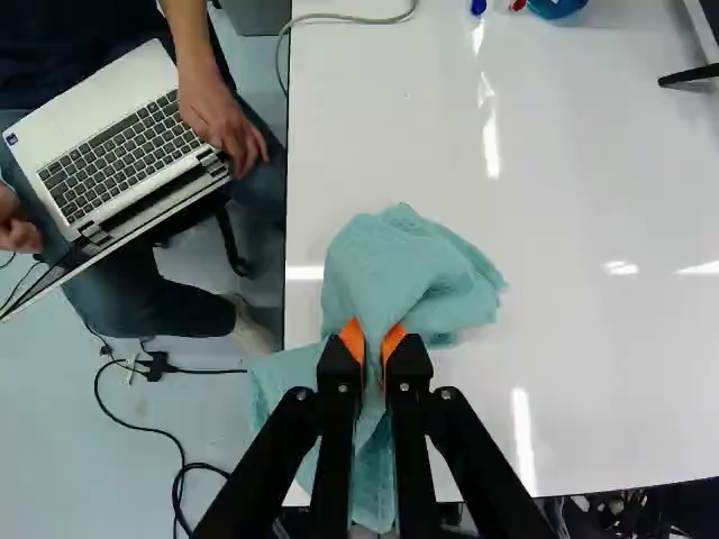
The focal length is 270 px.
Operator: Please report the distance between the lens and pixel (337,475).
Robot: 9.1 centimeters
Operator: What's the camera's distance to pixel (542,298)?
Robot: 26.2 centimeters
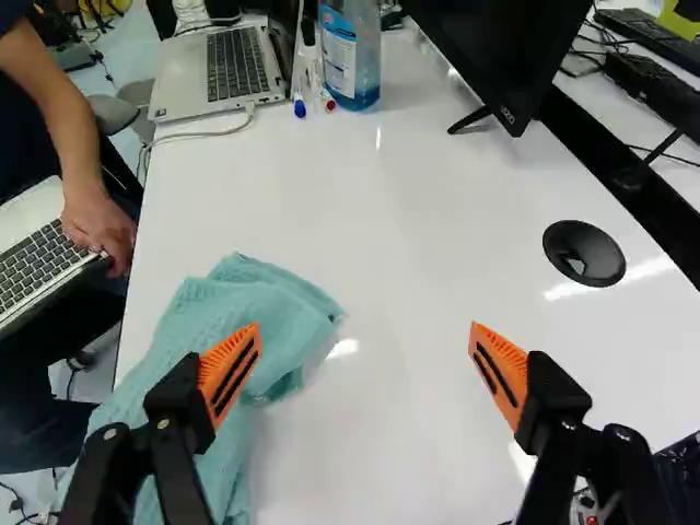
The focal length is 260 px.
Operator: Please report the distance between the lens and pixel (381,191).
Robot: 34.1 centimeters
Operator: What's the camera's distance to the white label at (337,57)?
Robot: 37.3 centimeters
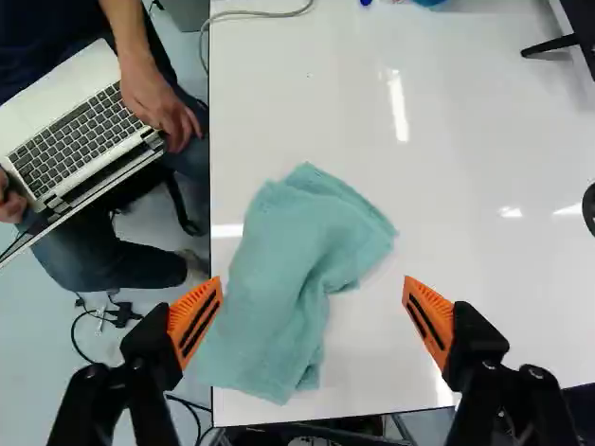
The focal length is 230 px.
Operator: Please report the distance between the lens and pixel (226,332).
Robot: 21.3 centimeters
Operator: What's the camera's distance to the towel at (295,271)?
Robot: 21.3 centimeters
